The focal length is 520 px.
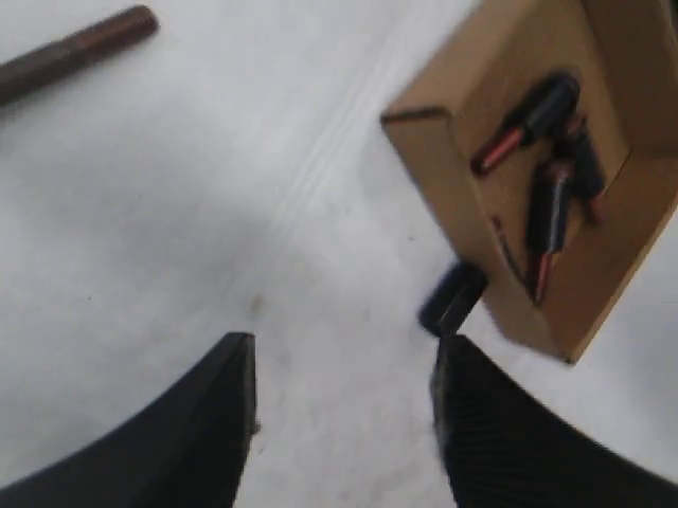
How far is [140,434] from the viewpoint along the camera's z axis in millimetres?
74

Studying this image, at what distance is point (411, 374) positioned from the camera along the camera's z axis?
0.264 metres

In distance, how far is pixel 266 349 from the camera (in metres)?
0.211

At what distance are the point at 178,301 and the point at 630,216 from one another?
0.904 ft

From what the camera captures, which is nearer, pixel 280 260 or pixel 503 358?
pixel 280 260

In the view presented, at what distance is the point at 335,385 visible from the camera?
0.773 ft

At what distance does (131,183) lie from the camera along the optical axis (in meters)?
0.173

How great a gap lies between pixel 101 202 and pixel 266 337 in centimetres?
8.2

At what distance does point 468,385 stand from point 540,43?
24.5 cm

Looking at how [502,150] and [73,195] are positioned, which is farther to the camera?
[502,150]

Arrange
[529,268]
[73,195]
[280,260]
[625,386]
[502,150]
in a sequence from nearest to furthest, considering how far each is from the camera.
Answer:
[73,195]
[280,260]
[502,150]
[529,268]
[625,386]

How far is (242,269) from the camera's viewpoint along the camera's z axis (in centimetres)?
20.0

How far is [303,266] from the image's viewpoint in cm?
21.7

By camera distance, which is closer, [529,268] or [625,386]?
[529,268]

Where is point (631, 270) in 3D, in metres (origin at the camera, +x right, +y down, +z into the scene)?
(0.166, 0.022, 0.300)

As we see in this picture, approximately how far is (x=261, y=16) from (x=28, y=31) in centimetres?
7.6

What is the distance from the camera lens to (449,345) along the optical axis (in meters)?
0.109

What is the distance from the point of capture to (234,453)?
101 millimetres

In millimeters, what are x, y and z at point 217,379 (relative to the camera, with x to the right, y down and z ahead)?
(-21, 26, 91)

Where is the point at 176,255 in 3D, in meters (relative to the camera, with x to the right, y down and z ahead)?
(-0.058, 0.009, 0.185)

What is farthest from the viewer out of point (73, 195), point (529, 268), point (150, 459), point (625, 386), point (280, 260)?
point (625, 386)

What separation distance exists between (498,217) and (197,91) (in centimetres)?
17.4

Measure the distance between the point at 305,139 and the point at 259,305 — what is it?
0.226 ft
